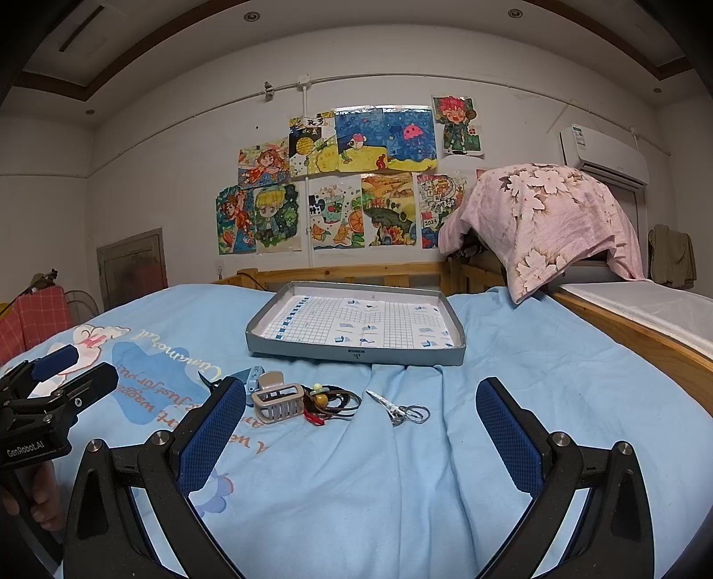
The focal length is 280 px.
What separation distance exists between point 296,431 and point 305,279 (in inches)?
44.35

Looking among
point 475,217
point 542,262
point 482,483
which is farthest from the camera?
point 475,217

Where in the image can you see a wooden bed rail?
(642, 343)

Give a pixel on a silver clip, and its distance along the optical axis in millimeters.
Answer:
[401,410], 277 millimeters

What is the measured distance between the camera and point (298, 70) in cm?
111.7

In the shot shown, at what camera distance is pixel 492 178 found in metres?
0.665

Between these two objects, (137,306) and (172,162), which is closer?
(137,306)

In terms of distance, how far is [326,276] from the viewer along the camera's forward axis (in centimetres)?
132.5

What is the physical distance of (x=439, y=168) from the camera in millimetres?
1207

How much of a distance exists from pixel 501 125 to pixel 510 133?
0.069m

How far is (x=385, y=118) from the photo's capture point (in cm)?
116.7

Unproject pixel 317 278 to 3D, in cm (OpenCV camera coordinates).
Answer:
(-20.0, -11.0, 133.1)

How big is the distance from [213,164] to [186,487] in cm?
167.7

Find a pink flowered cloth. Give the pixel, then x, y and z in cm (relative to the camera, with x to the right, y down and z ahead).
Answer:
(548,214), at (43.1, -19.5, 49.1)

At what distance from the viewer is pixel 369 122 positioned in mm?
1178

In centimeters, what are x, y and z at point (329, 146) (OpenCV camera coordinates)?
(-14.8, -77.7, 122.2)

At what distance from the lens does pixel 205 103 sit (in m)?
1.184

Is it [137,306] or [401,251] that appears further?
[401,251]

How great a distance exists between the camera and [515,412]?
0.244 ft

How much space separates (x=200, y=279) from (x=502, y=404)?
1686mm
